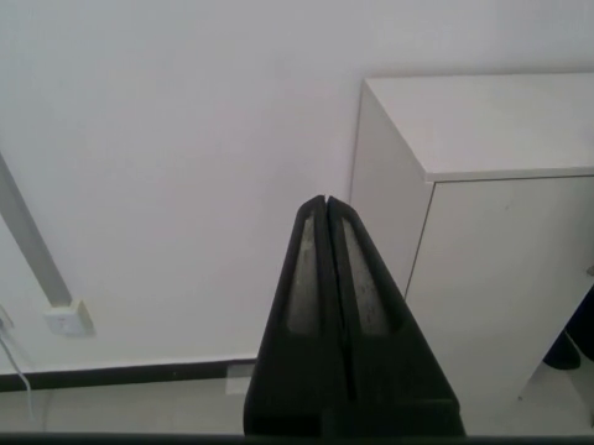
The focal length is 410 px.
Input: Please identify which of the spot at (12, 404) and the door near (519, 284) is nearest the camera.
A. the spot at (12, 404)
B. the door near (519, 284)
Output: B.
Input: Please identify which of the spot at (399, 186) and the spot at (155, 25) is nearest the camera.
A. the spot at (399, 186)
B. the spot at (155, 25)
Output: A.
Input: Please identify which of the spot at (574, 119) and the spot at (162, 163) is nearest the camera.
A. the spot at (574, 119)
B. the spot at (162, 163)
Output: A.
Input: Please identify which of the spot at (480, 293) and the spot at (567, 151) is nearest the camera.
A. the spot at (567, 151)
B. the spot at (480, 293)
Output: A.
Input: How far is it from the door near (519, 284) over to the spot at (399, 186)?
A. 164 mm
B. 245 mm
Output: A.
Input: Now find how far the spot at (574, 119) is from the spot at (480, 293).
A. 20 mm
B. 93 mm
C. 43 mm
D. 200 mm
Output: D.
